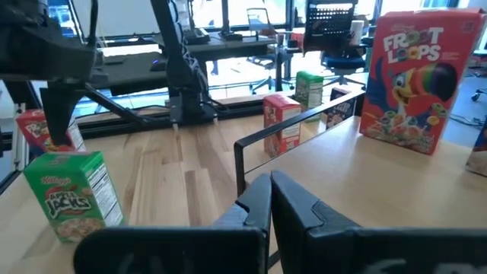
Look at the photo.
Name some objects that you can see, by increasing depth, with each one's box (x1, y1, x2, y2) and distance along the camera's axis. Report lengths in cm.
red cereal box: [360, 9, 485, 155]; 21.3 cm
green cereal box: [24, 151, 123, 242]; 28.8 cm
red cereal box: [263, 94, 301, 157]; 44.8 cm
green cereal box: [295, 71, 323, 122]; 62.7 cm
black desk: [94, 33, 275, 95]; 95.9 cm
black office chair: [304, 0, 365, 86]; 228.8 cm
white cup: [350, 20, 364, 46]; 243.0 cm
black office chair: [247, 8, 292, 94]; 343.0 cm

